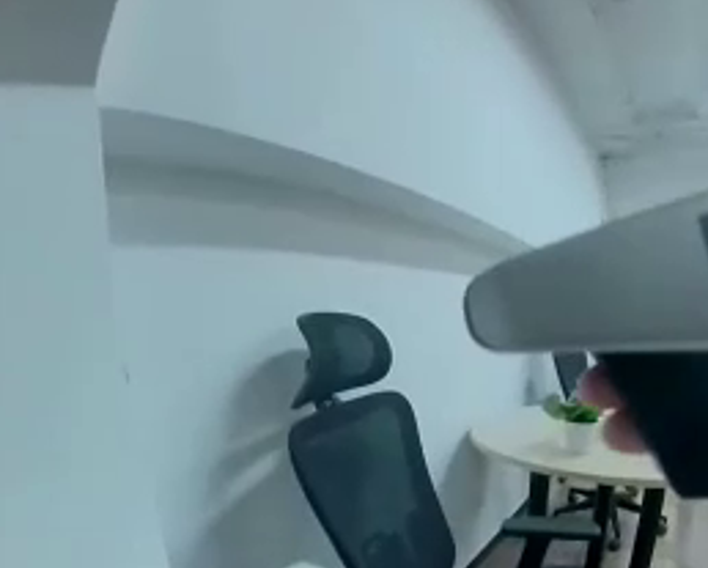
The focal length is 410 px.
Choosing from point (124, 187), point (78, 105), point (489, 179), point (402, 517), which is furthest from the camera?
point (489, 179)

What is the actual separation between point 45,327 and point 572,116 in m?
3.885

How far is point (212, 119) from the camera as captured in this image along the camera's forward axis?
654 millimetres

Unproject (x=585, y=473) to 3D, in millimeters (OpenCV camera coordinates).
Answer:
(624, 444, 953)

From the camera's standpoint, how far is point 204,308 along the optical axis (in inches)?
30.15

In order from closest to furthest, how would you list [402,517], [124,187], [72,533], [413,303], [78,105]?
1. [72,533]
2. [78,105]
3. [124,187]
4. [402,517]
5. [413,303]

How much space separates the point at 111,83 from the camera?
1.730 feet

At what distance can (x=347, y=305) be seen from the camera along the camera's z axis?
109.3 cm

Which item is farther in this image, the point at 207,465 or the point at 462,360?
the point at 462,360

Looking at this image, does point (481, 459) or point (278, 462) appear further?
point (481, 459)

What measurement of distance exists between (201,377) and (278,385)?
19.4 cm

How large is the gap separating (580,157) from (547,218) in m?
1.575

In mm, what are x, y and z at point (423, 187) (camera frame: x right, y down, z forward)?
(184, -257, 1164)

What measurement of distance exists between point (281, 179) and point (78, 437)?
2.286ft

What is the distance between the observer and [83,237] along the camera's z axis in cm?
44.8

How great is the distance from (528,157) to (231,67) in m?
1.717

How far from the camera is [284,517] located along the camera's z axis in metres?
0.826

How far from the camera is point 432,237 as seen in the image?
1499 mm

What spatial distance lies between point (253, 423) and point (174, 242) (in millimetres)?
393

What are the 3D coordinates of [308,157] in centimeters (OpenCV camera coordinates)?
(-8.2, -24.5, 83.7)

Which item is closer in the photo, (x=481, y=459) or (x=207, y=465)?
(x=207, y=465)

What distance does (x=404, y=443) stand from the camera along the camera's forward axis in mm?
954

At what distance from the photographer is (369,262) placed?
1.191 metres
